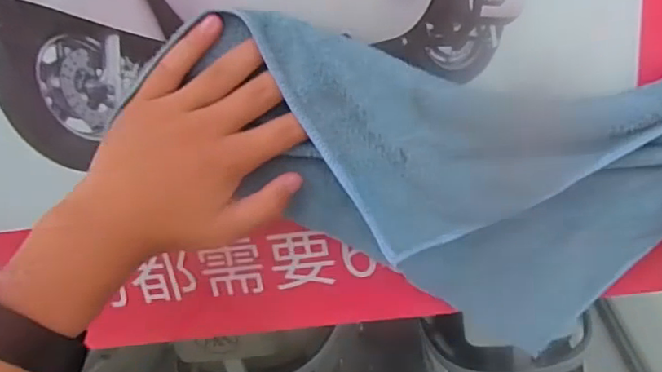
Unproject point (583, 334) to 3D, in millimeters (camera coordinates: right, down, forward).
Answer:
(557, 326, 1165)

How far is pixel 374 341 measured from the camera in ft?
5.155

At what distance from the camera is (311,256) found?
0.440m

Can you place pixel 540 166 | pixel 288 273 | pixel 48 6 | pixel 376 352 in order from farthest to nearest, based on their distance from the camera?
pixel 376 352 > pixel 288 273 > pixel 48 6 > pixel 540 166

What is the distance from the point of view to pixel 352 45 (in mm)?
335

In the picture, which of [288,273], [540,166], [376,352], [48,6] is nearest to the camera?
[540,166]

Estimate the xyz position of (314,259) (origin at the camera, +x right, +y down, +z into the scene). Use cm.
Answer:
(-1.2, 5.7, 44.0)

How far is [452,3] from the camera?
0.355 meters

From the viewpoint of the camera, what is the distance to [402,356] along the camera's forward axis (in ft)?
5.224

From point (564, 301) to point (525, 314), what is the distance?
0.103ft

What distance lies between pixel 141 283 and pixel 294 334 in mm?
785

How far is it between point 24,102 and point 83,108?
0.037 meters

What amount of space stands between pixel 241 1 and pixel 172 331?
0.276 meters

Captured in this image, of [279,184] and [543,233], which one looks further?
[543,233]

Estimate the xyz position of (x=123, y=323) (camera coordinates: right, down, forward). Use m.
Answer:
(-0.170, 0.115, 0.481)

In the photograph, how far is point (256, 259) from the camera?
44.6cm

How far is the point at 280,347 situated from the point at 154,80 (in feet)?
3.116

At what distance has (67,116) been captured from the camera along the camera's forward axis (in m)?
0.411

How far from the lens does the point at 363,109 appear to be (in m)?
0.339

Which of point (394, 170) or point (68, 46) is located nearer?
point (394, 170)

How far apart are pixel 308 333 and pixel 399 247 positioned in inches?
36.94

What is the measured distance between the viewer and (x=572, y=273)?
400 mm

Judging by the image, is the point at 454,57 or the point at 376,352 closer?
the point at 454,57
